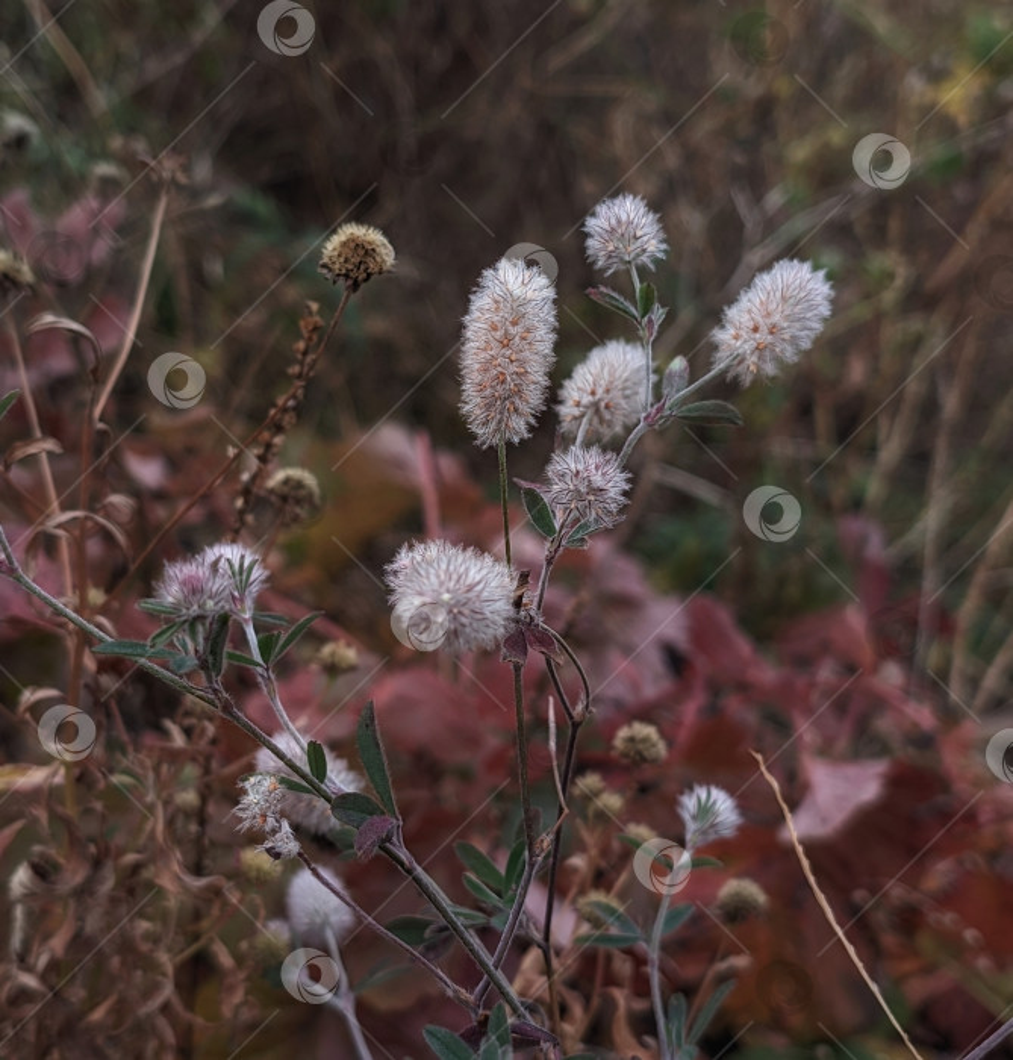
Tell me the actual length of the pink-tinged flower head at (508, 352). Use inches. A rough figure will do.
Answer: 1 in.
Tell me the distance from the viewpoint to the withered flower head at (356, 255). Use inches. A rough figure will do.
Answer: 9 in.
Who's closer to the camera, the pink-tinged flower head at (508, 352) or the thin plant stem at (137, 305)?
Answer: The pink-tinged flower head.
